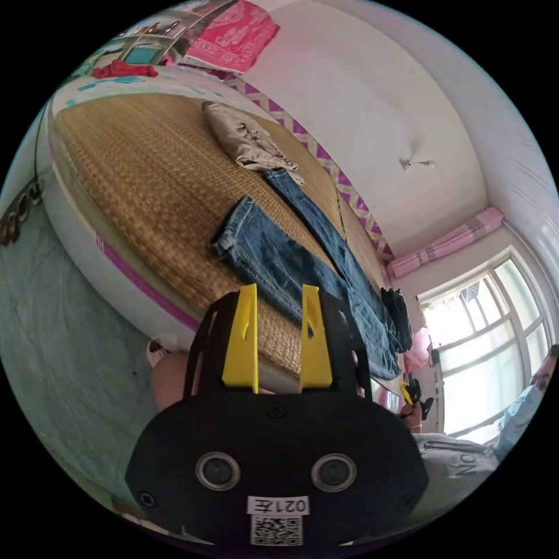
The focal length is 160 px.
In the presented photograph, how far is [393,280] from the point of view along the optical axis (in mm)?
2226

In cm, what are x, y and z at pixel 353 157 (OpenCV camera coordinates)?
(88.9, -156.5, 153.5)

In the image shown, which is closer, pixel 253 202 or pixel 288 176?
pixel 253 202

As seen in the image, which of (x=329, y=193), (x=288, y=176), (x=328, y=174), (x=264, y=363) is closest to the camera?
(x=264, y=363)

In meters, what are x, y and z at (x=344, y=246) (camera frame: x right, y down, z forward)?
(0.282, -0.172, 0.691)

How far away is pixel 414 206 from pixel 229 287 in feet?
8.806

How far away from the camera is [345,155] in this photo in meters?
1.547

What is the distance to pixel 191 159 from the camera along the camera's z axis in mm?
243

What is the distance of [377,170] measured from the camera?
1.561 m

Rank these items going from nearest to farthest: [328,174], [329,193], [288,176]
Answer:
[288,176] < [329,193] < [328,174]

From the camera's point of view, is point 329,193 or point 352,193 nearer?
point 329,193

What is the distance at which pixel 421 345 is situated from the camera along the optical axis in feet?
3.938

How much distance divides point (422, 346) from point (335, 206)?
153.9 centimetres

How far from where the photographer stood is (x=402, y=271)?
211.8cm

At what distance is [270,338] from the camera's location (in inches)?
9.26

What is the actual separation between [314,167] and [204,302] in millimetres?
1560

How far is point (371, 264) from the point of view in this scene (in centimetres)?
127.7

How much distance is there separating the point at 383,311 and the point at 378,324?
0.853 feet

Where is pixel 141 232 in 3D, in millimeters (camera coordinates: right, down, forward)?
(-165, -62, 145)

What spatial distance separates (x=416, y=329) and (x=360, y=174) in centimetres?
208.8

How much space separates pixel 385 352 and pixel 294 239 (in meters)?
0.696

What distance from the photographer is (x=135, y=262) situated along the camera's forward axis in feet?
0.472

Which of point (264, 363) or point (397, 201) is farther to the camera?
point (397, 201)
